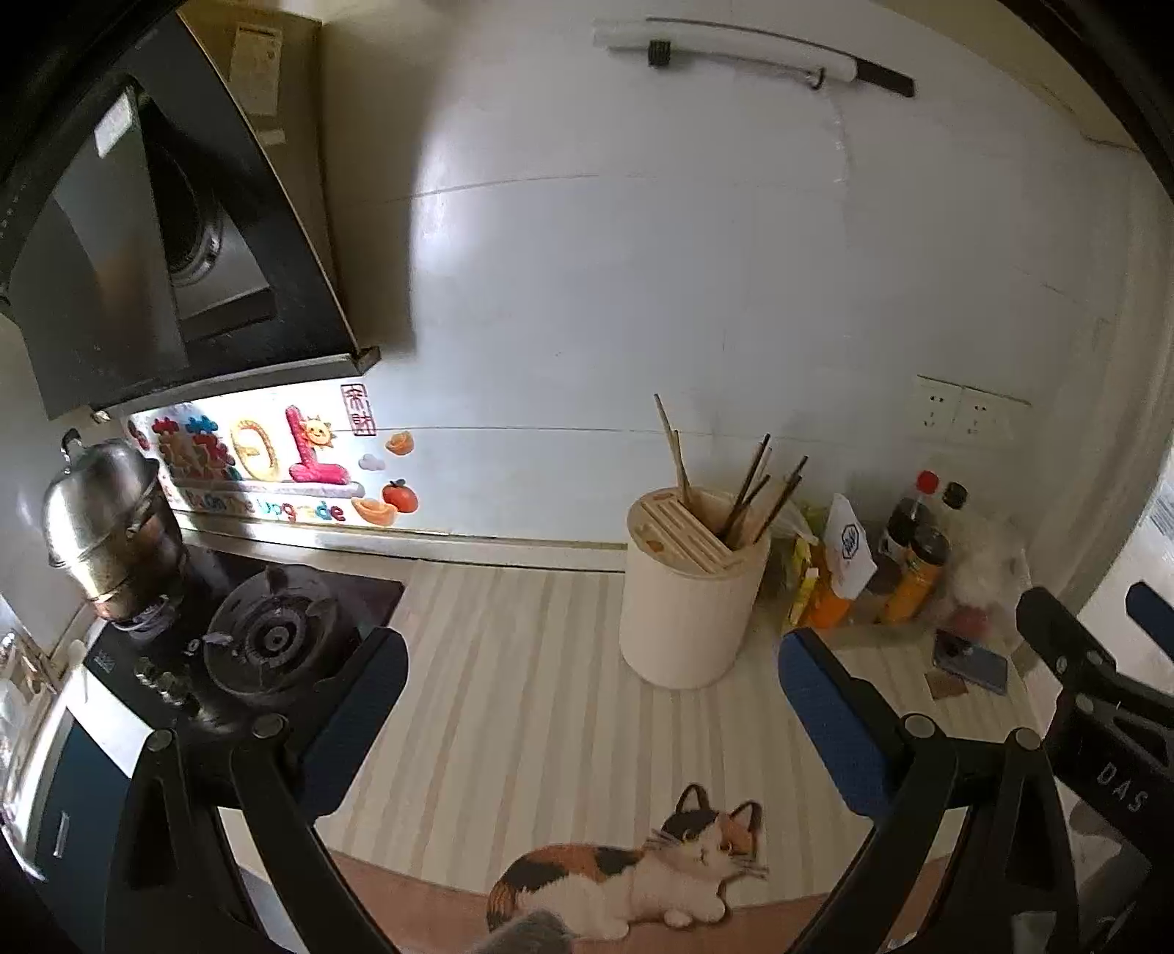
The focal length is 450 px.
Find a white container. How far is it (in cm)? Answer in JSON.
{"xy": [682, 621], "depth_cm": 42.0}
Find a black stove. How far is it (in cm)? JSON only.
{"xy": [250, 634], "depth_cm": 50.2}
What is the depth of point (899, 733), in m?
0.067
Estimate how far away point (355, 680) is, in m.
0.086
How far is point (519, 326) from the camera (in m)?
0.465
